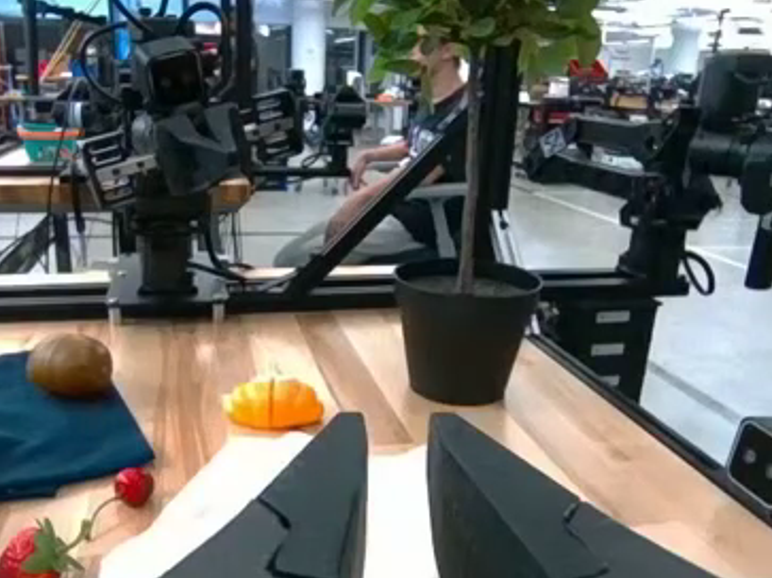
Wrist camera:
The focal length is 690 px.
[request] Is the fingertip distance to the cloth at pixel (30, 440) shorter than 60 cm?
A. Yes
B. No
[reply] A.
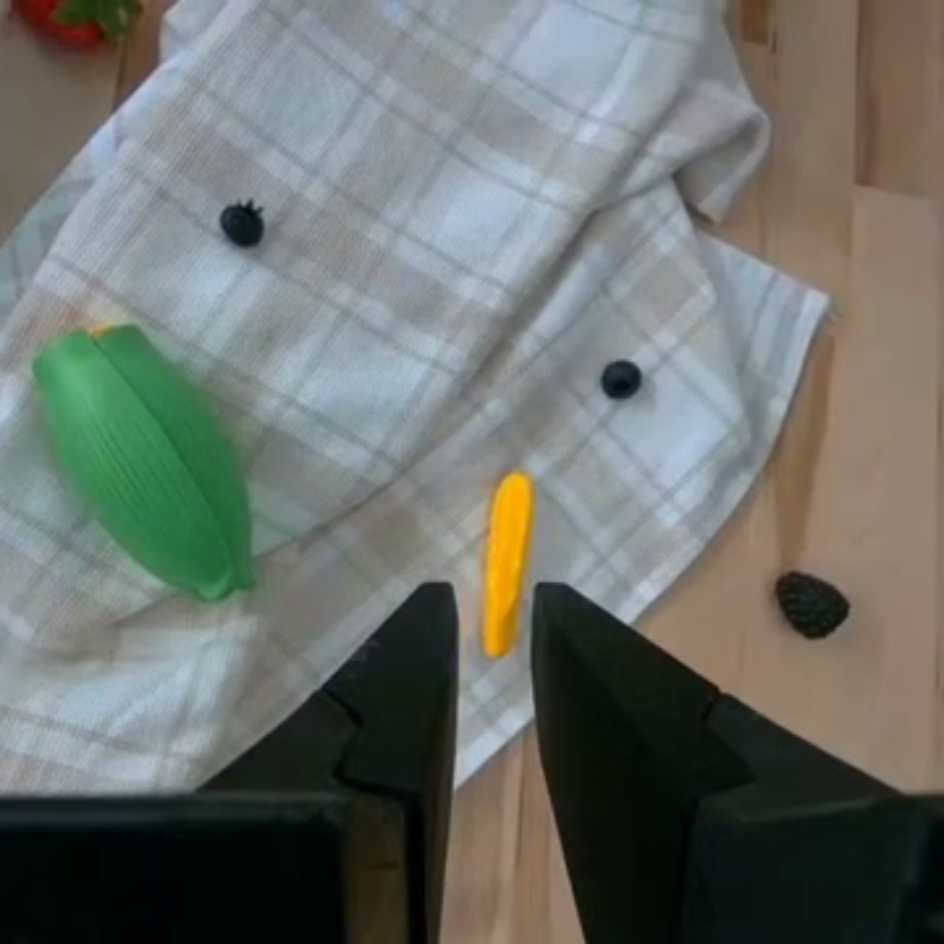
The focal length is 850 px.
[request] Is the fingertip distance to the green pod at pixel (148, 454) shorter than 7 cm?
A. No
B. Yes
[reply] A.
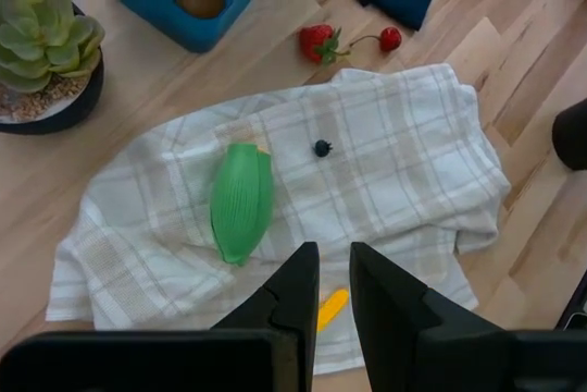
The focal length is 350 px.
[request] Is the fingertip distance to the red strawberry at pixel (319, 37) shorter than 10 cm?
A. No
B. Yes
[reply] A.
